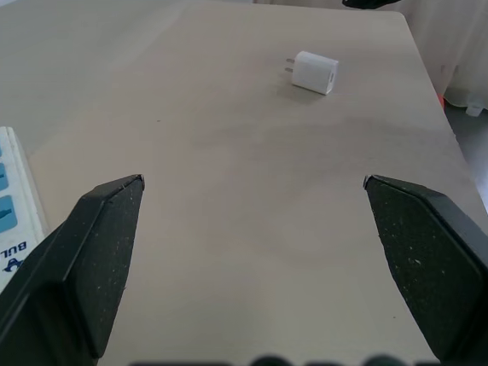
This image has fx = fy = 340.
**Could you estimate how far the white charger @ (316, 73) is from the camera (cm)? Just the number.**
38.2

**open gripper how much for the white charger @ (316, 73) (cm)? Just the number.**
5.3

